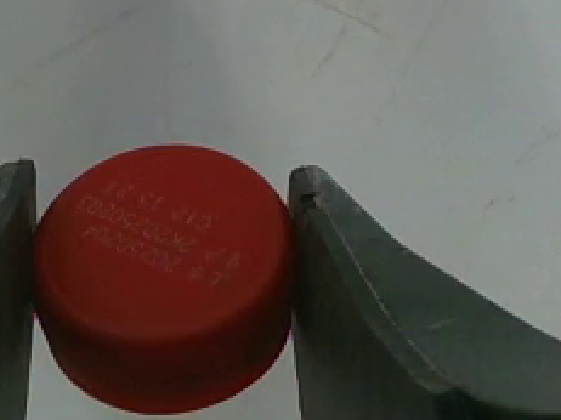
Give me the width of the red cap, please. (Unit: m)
0.034 meters, roughly.
